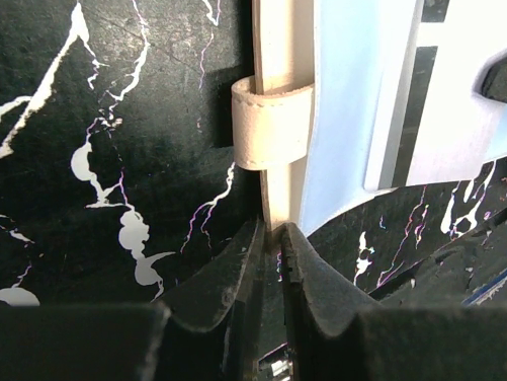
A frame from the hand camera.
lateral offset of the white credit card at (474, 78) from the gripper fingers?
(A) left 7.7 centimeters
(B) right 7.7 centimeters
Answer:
B
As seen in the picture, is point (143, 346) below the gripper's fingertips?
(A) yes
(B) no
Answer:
A
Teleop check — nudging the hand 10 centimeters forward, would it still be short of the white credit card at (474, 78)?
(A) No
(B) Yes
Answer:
A
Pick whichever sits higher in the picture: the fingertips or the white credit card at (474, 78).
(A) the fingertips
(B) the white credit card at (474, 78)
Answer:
B
